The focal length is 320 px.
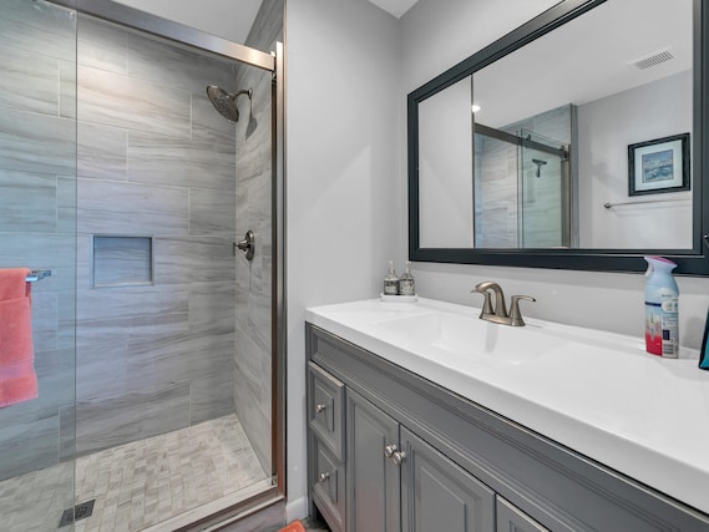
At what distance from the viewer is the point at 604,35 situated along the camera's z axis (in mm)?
957

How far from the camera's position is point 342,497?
113 centimetres

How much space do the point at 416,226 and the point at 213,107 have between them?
1509 millimetres

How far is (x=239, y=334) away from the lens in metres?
2.03

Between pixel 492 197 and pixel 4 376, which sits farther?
pixel 492 197

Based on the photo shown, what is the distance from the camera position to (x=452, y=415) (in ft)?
2.39

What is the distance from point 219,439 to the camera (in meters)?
1.86

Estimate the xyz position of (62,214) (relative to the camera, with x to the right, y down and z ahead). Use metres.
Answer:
(-1.01, -0.18, 1.09)

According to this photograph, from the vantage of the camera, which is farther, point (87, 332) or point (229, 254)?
point (229, 254)

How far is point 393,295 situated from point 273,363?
61 cm

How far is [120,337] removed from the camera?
179cm

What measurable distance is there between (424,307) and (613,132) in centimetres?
85

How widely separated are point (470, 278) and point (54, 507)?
168cm

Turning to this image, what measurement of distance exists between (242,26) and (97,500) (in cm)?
248

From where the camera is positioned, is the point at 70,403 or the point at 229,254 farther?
the point at 229,254

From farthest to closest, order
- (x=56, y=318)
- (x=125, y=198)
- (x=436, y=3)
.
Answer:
(x=125, y=198) > (x=436, y=3) > (x=56, y=318)

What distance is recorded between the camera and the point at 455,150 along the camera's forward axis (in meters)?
1.43

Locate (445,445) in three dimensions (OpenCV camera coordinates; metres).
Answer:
(0.21, 0.41, 0.75)

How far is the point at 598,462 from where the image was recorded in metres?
0.49

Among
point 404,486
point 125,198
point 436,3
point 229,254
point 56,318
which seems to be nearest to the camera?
point 404,486

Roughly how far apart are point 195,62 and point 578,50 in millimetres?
2036

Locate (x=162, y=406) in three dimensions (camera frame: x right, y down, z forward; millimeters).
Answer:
(-1157, 848, 1910)

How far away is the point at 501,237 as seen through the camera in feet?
4.11
